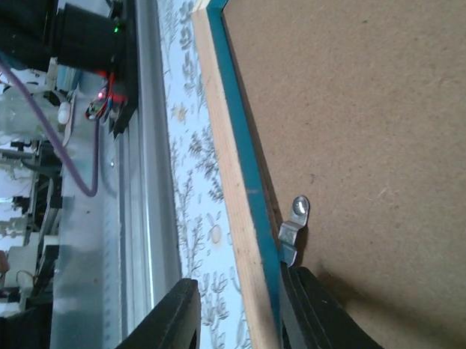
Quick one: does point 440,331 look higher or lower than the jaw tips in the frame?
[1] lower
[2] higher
[1] lower

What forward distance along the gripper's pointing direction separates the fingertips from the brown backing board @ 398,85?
21 mm

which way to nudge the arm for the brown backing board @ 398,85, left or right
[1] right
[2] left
[1] right

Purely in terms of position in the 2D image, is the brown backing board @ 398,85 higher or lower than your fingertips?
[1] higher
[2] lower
[1] higher

